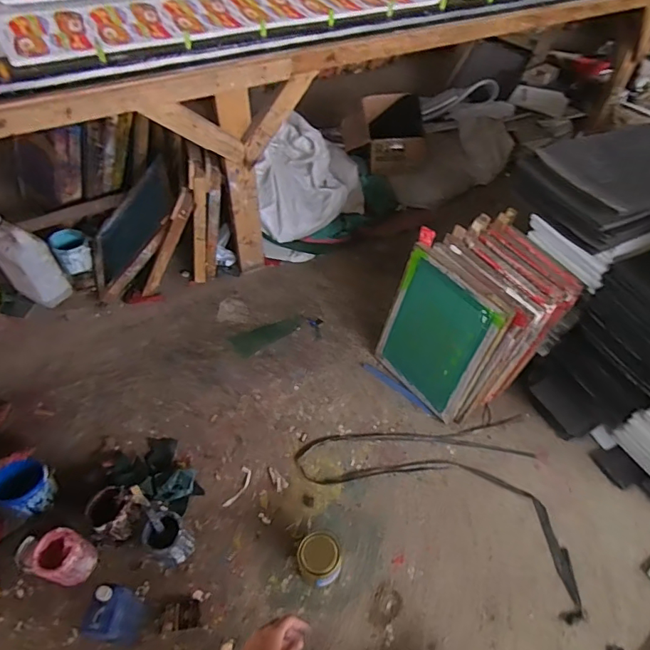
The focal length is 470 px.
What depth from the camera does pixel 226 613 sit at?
1154mm

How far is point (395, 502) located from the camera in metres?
1.32

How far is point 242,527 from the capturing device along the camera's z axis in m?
1.30

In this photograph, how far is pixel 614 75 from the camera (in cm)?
225.4

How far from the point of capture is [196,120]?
139.9 centimetres

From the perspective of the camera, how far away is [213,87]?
52.66 inches

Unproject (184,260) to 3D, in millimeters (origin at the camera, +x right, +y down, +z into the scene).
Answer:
(-527, -236, 1854)

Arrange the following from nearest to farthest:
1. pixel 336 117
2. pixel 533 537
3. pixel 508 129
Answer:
1. pixel 533 537
2. pixel 336 117
3. pixel 508 129

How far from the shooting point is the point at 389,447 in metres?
1.43

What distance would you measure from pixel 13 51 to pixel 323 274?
1.12m

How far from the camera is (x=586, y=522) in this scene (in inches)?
50.98

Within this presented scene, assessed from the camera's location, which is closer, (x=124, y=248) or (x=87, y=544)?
(x=87, y=544)

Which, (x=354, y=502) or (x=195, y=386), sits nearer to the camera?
(x=354, y=502)

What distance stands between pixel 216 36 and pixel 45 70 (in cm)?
42.4

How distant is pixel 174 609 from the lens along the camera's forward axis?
116.6 centimetres

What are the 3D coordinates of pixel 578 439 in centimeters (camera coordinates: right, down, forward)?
(82.2, 37.4, 142.6)

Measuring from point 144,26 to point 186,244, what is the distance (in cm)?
65.8

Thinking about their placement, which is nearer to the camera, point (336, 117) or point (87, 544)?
point (87, 544)

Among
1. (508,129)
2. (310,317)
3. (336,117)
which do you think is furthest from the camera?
(508,129)

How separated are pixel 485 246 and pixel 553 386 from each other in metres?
0.51

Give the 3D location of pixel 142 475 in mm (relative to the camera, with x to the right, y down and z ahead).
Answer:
(-507, 428, 1343)

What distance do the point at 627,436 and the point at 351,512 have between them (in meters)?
0.89

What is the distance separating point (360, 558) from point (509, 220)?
1104 mm
